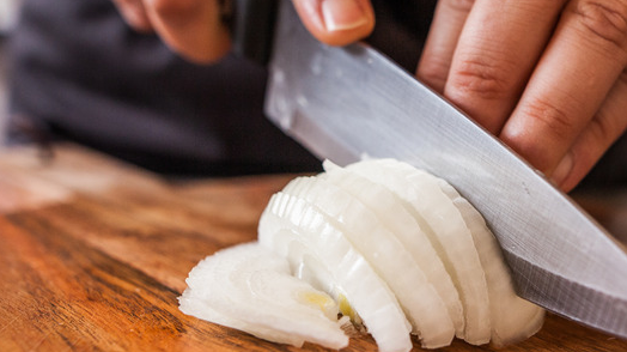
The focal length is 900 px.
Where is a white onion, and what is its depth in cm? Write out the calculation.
Location: (366, 267)
Endpoints: (201, 264), (506, 271)
Apparent span = √((506 - 201)² + (271 - 264)²) = 305 px
Real span ≈ 7.5 cm
Depth = focal length × real span / apparent span = 900 × 7.5 / 305 = 22.1 cm
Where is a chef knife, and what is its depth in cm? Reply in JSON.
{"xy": [458, 155], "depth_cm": 24.0}
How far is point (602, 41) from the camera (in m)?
0.242
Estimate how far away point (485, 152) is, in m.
0.234
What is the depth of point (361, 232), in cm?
21.8
